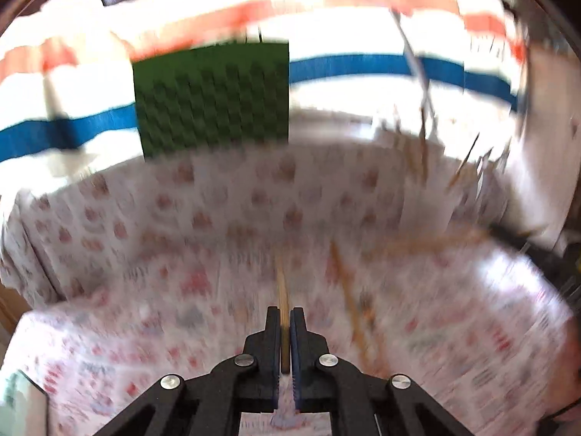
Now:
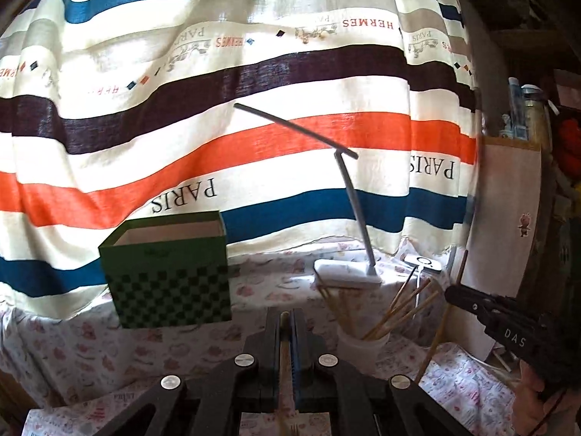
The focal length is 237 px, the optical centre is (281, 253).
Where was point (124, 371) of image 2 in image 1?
[140, 237]
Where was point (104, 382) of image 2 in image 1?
[114, 260]
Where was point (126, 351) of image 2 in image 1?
[145, 204]
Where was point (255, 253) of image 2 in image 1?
[308, 103]
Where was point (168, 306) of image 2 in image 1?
[209, 119]
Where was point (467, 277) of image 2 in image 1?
[522, 169]
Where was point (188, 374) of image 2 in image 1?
[222, 236]
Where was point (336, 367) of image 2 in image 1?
on the gripper
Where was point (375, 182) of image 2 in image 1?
[432, 42]
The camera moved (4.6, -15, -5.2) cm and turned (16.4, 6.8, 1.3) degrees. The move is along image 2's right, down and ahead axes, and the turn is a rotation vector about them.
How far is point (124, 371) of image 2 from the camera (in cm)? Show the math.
Match in image 1: (140, 237)
Lens distortion: too large to triangulate
Depth by eye ≈ 32.1 cm
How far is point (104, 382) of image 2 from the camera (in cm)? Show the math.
Match in image 1: (114, 260)
Lens distortion: too large to triangulate
Depth by eye ≈ 31.3 cm
